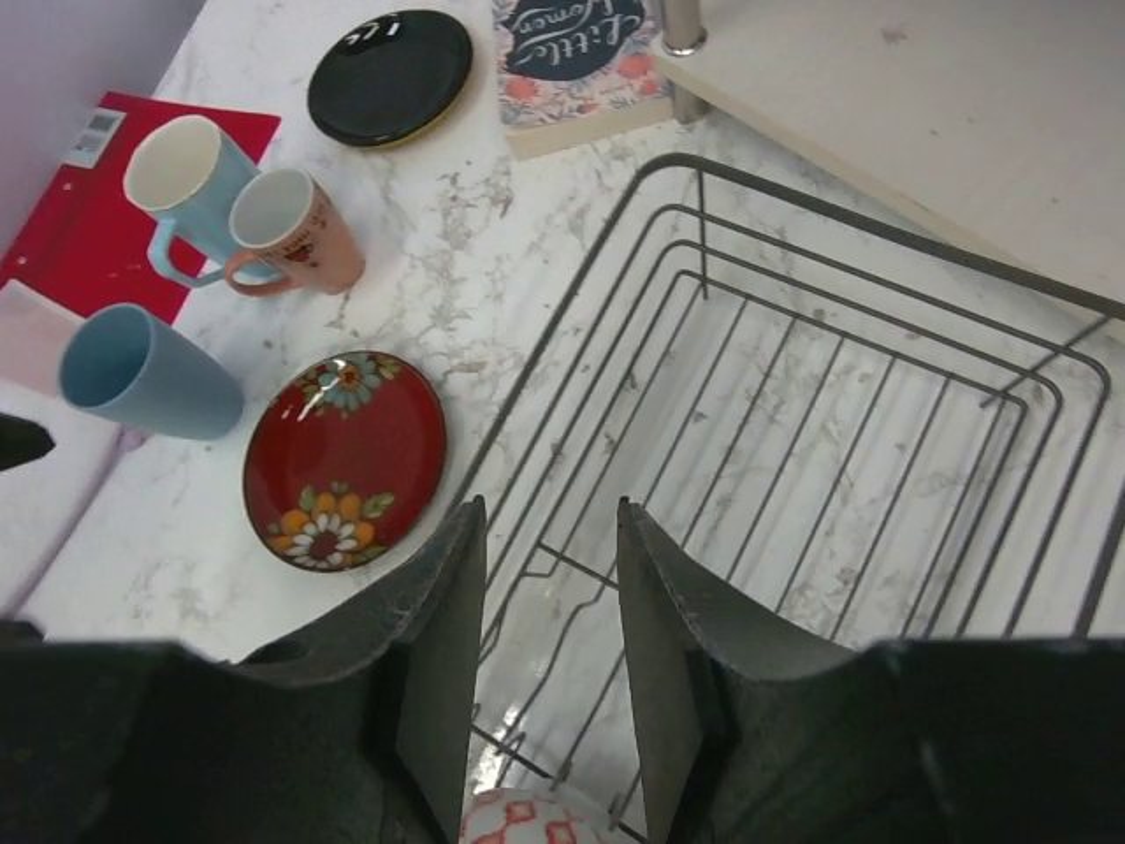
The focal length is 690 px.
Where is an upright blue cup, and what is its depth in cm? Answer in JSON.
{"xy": [176, 185], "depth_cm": 49.0}
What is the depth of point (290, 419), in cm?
50.5
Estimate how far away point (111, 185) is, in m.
0.668
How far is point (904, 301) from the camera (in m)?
0.426
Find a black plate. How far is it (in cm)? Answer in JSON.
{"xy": [391, 72], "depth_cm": 59.6}
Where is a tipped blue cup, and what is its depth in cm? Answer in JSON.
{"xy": [148, 373], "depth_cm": 43.9}
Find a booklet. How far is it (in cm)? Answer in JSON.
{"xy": [572, 53], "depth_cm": 53.5}
